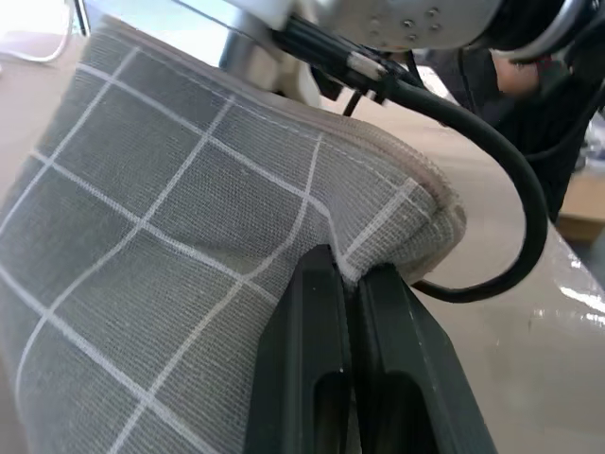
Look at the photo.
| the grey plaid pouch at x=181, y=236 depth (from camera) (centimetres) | 10.0 |
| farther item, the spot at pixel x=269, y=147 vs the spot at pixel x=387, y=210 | spot at pixel x=269, y=147 |
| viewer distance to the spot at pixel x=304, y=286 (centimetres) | 7.0 |
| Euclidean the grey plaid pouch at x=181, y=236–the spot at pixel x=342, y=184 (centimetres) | 4.6 |
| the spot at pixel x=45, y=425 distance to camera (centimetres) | 8.4 |
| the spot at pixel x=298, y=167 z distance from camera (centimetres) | 9.6 |
